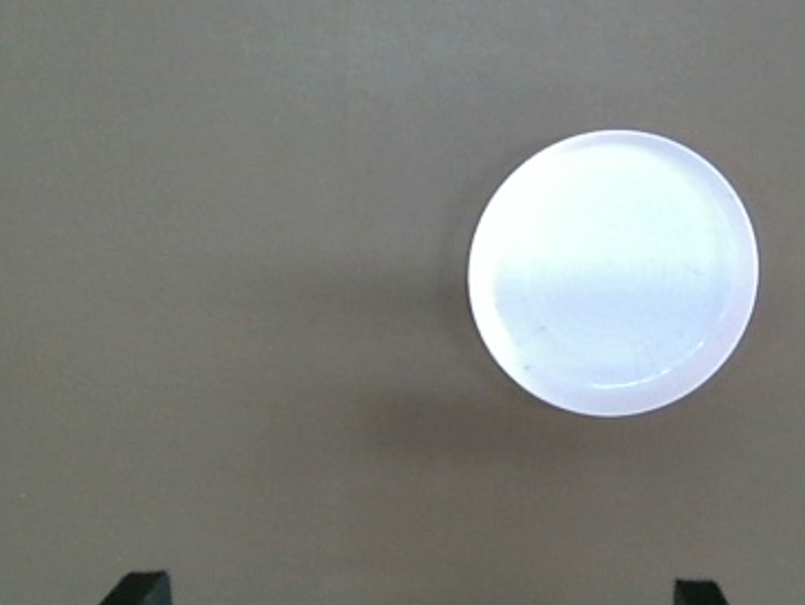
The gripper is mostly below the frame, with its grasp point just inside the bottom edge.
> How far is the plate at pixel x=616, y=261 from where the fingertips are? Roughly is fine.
Roughly 42 cm
